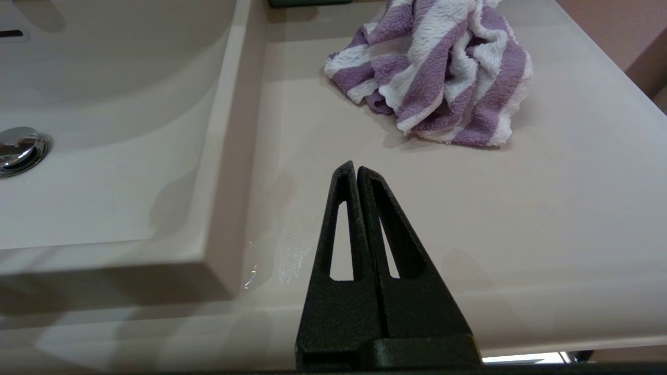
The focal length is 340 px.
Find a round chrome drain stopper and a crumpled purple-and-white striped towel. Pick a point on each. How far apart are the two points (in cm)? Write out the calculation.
Round chrome drain stopper: at (16, 149), depth ~ 37.3 cm
Crumpled purple-and-white striped towel: at (438, 78), depth ~ 24.2 cm
Offset in the image plane ~ 43.6 cm
Depth offset = 37.3 - 24.2 = 13.1 cm
Total distance = sqrt(offset in the image plane**2 + depth offset**2) = sqrt(43.6**2 + 13.1**2) = 45.5 cm
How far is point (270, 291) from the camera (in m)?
0.217
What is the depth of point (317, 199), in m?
0.255
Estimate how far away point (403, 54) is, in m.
0.269
